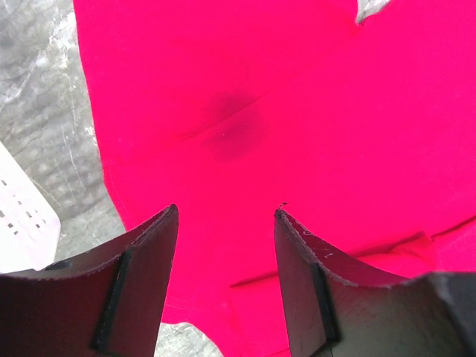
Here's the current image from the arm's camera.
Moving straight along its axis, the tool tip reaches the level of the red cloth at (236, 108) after 0.10 metres.
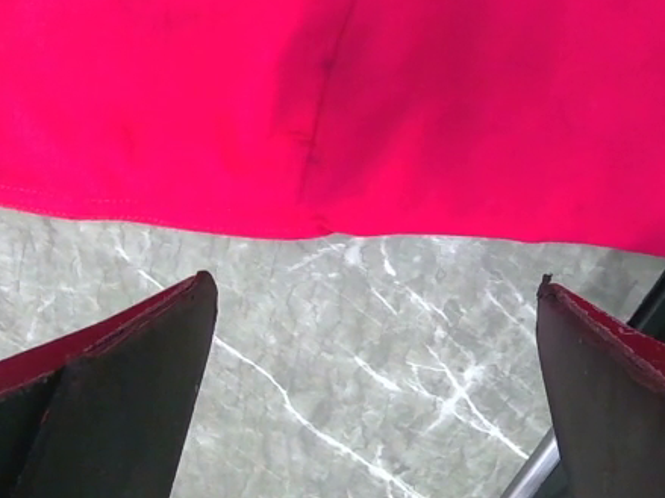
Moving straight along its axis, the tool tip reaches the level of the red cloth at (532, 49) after 0.10 metres.
